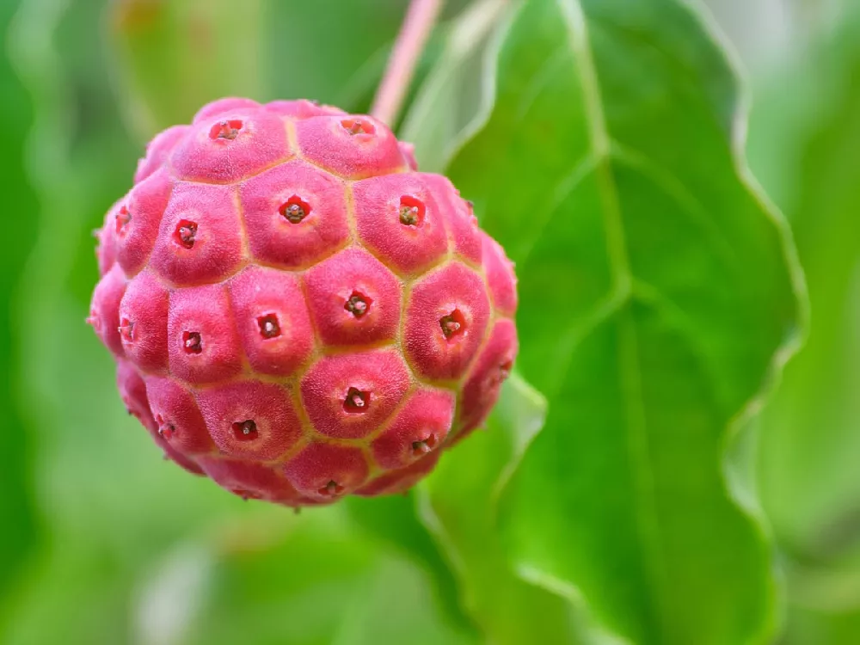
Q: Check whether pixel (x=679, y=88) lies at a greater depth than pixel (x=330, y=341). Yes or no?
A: Yes
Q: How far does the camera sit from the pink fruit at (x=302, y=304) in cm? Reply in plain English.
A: It's about 7.7 cm away.
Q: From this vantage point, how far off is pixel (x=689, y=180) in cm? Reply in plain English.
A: Roughly 9.8 cm.
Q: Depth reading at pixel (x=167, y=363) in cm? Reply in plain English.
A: 8.0 cm from the camera.
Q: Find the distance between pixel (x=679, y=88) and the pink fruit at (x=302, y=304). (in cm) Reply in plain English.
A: ~3.3 cm
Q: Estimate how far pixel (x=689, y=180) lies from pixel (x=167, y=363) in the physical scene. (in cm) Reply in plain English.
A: It's about 3.6 cm.
